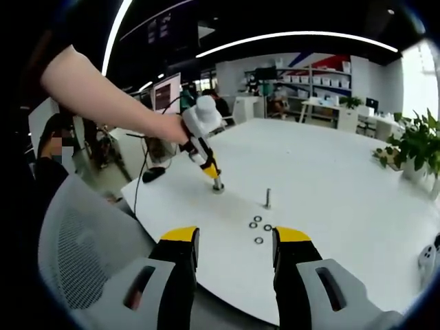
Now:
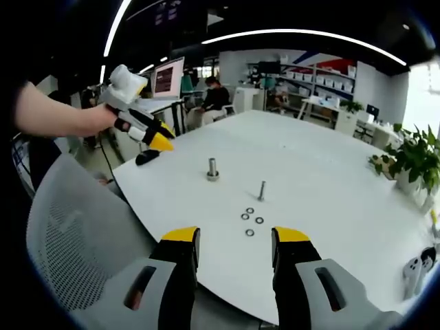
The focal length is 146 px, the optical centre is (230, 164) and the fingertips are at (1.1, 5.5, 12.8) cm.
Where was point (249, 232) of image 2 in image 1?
[258, 239]
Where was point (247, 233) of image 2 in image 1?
[256, 241]
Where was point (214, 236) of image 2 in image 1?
[223, 246]
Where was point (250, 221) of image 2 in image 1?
[258, 229]
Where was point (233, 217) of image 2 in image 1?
[240, 226]
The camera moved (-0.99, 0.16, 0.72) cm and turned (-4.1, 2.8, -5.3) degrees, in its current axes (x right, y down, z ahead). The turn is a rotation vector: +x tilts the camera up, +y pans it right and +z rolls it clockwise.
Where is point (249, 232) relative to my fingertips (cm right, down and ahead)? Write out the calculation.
Same point in image 1: (258, 239)
Lens distortion: too large to triangulate
Depth ≈ 28.1 cm
Right of the camera ≈ 4.1 cm
Down from the camera ≈ 14.2 cm
From the fingertips = (right, down, depth) − fingertips = (4.1, 14.2, 28.1) − (1.1, 5.5, 12.8) = (3.0, 8.7, 15.3) cm
Would closing now pinch that exact spot? no
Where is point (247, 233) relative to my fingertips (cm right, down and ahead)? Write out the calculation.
Same point in image 1: (256, 241)
Lens distortion: too large to triangulate
Depth ≈ 27.8 cm
Right of the camera ≈ 3.7 cm
Down from the camera ≈ 14.4 cm
From the fingertips = (right, down, depth) − fingertips = (3.7, 14.4, 27.8) − (1.1, 5.5, 12.8) = (2.6, 8.9, 15.0) cm
Would closing now pinch that exact spot? no
